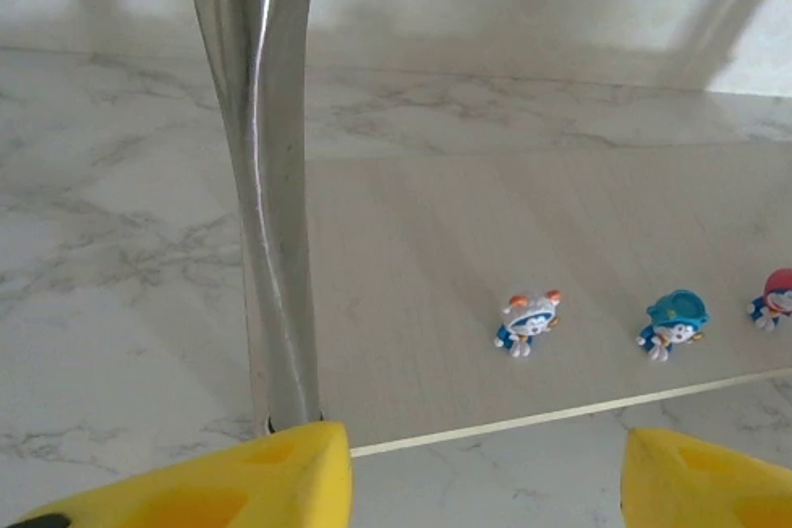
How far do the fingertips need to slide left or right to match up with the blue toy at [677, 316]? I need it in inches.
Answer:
I'd say 4.2 in to the right.
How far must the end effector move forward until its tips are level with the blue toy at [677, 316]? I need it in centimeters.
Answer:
About 23.7 cm along the axis.
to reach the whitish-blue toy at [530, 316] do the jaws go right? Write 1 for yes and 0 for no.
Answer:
1
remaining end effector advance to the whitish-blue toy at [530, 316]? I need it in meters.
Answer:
About 0.222 m along the axis.
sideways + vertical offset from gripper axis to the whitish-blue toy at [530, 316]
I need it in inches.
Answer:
Move the gripper 0.8 in to the right and 5.0 in down.
